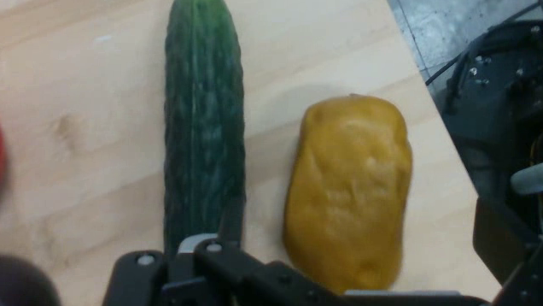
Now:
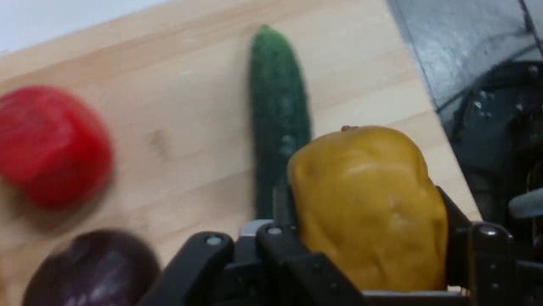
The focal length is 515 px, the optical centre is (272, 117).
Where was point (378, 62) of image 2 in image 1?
[350, 17]
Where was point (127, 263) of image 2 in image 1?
[1, 302]
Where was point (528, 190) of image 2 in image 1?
[532, 163]
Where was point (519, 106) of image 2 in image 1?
[520, 71]
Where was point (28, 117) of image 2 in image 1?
out of view
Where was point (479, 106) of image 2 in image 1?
[475, 72]
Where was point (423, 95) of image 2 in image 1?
[409, 57]
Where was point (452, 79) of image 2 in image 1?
[445, 46]
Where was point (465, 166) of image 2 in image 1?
[462, 140]
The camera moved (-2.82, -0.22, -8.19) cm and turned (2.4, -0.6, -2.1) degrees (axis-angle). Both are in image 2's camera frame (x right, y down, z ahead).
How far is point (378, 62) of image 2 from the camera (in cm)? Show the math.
Same point in image 1: (350, 17)
Lens distortion: small
Corrected for the turn = (350, 17) rotated by (-2.4, 0.6, 2.1) degrees = (358, 42)
Disparity in x = 358 − 378 = -20 px
Pixels from centre = 358 − 272 = 86 px
Depth = (focal length × move right − pixels from centre × move ahead) ÷ disparity = (515 × (-2.82) − 86 × (-8.19)) ÷ (-20) = (-1452.3 − (-704.34)) ÷ (-20) = -747.96 ÷ (-20) = 37.4 cm
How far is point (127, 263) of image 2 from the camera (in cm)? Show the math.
Same point in image 1: (1, 302)
Lens distortion: small
Corrected for the turn = (1, 302) rotated by (-2.4, 0.6, 2.1) degrees = (-3, 315)
Disparity in x = -3 − 127 = -130 px
Pixels from centre = -3 − 272 = -275 px
Depth = (focal length × move right − pixels from centre × move ahead) ÷ disparity = (515 × (-2.82) − (-275) × (-8.19)) ÷ (-130) = (-1452.3 − 2252.25) ÷ (-130) = -3704.55 ÷ (-130) = 28.5 cm
